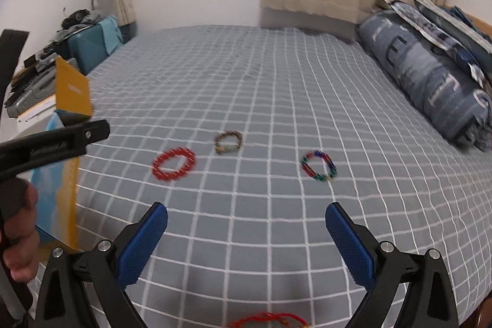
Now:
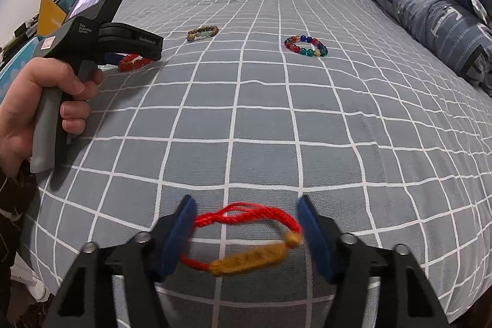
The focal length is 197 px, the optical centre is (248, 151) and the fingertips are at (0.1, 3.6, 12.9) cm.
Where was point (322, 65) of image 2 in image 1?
[331, 192]
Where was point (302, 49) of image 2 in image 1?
[316, 174]
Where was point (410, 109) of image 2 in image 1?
[394, 221]
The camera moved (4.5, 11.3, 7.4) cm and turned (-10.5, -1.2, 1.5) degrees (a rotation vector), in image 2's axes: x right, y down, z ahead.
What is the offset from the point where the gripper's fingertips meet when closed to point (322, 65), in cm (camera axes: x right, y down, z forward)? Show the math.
Same point in image 1: (331, 192)
Lens distortion: too large to triangulate
Estimated depth ≈ 21.1 cm
Right of the camera ≈ 9.0 cm
Down from the camera ≈ -10.4 cm
From the fingertips = (right, down, depth) − fingertips = (9.0, -10.4, 21.1) − (0.1, 3.6, 12.9) = (8.9, -14.0, 8.2) cm
Between the fingers? no
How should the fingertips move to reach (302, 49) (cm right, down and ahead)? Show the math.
Same point in image 1: (316, 174)
Lens distortion: too large to triangulate
Estimated depth ≈ 22.6 cm
Right of the camera ≈ 7.1 cm
Down from the camera ≈ -13.3 cm
From the fingertips = (right, down, depth) − fingertips = (7.1, -13.3, 22.6) − (0.1, 3.6, 12.9) = (7.0, -16.9, 9.7) cm
Between the fingers? no
